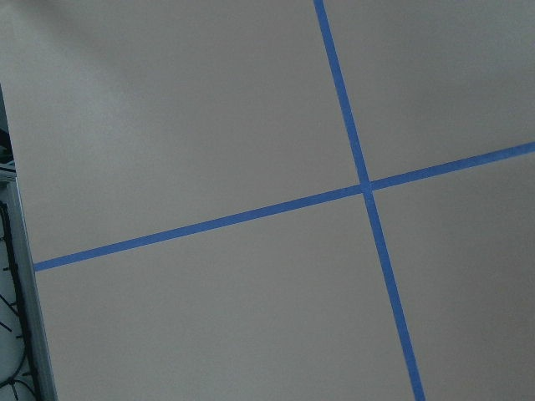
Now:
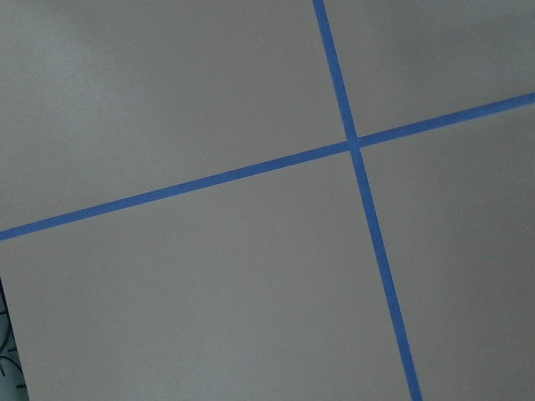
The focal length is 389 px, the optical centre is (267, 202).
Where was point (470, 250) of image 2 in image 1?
[475, 286]
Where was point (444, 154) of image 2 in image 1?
[449, 197]
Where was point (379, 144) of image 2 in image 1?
[390, 188]
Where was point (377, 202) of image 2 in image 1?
[388, 241]
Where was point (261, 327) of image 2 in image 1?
[279, 356]
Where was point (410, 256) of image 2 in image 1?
[419, 292]
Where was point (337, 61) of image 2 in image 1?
[350, 113]
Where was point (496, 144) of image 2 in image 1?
[497, 190]
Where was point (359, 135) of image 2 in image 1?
[371, 180]
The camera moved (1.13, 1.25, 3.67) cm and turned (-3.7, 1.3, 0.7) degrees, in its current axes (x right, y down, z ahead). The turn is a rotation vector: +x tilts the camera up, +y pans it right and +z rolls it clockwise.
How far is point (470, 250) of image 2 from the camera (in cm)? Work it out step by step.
In image 1: (475, 286)
Lens distortion: small
With the camera's turn undone = (475, 286) rotated by (3.7, -1.3, -0.7) degrees = (462, 257)
Disparity in x = 462 - 470 = -8 px, too small to triangulate
Depth ≈ 35.9 cm
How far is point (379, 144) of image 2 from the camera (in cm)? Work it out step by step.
In image 1: (390, 188)
Lens distortion: small
With the camera's turn undone = (390, 188) rotated by (3.7, -1.3, -0.7) degrees = (381, 161)
Disparity in y = 161 - 144 = 17 px
Pixels from centre = 161 - 202 = -41 px
Depth = (focal length × move down - pixels from centre × move ahead) / disparity = (389 × 1.25 - (-41) × 3.67) / 17 = (486.25 - (-150.47)) / 17 = 636.72 / 17 = 37.5 cm
